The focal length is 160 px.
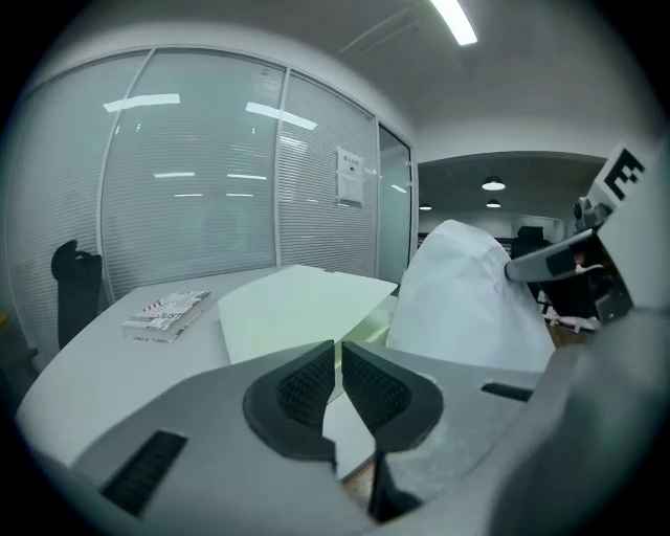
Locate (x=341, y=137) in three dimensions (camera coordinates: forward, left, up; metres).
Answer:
(1.207, -0.034, 1.165)

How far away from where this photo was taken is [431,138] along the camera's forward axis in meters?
1.932

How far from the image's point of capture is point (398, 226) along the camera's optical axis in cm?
213.2

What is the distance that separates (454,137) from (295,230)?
2.784 m

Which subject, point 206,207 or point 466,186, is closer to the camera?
point 206,207

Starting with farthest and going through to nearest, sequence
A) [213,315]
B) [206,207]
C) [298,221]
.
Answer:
[298,221] > [206,207] > [213,315]

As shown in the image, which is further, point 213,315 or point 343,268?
point 343,268

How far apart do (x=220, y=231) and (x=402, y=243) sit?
2.225 m

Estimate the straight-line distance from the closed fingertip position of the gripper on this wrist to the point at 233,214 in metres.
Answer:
1.006

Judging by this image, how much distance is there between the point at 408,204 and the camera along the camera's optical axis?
7.364ft

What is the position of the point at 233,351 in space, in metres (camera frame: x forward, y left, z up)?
(0.171, 0.137, -0.113)

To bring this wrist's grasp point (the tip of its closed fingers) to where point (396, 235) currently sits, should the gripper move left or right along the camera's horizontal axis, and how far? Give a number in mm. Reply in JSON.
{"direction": "right", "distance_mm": 811}

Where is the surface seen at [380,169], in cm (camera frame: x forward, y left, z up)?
(168.6, -50.7, 115.7)

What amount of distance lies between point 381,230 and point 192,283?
1.862m

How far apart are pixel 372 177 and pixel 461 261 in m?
1.660

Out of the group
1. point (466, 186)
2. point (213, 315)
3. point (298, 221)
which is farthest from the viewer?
point (466, 186)

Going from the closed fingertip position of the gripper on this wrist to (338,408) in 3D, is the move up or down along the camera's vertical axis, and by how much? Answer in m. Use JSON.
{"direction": "down", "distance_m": 0.122}

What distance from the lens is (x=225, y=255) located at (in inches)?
32.22

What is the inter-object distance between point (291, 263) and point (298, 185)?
1.856ft

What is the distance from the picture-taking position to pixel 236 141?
0.720 meters

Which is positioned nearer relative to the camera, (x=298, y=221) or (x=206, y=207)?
(x=206, y=207)

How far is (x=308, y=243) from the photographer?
1.181 meters

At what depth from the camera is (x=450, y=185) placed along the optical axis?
3.289 m

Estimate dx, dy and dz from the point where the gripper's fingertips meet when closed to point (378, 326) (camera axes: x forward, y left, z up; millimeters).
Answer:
(134, -58, -45)

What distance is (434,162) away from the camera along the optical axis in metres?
2.066

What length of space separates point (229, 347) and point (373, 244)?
64.71 inches

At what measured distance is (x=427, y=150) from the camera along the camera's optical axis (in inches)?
79.59
